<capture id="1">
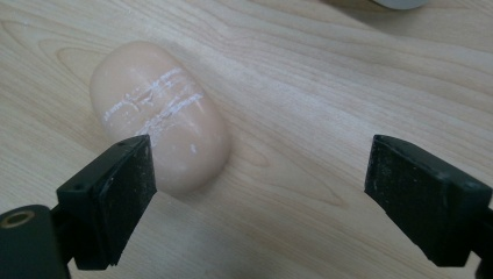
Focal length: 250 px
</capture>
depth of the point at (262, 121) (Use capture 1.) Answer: Approx. 5.9 inches.
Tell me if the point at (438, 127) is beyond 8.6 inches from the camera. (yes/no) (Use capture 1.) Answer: No.
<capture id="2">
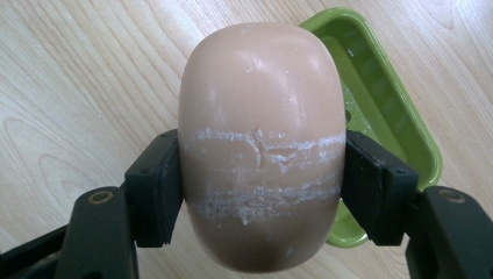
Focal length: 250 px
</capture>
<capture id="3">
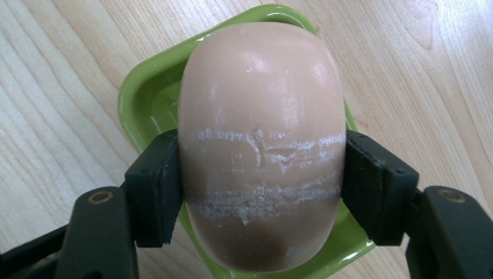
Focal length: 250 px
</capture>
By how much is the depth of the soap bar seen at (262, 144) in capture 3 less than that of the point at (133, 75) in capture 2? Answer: 3.7 inches.
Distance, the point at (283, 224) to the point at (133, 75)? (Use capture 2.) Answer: Approx. 5.5 inches.
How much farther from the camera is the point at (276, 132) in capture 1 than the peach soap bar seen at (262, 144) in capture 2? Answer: 3.1 inches.
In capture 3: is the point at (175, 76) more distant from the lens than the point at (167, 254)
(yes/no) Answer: No.
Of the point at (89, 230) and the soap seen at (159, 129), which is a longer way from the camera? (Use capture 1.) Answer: The soap seen at (159, 129).
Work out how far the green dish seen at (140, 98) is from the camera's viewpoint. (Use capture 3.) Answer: Approx. 4.2 inches.
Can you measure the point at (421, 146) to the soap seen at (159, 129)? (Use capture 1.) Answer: Approx. 5.6 inches.
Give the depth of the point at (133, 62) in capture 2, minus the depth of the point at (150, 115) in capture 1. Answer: 1.5 inches.
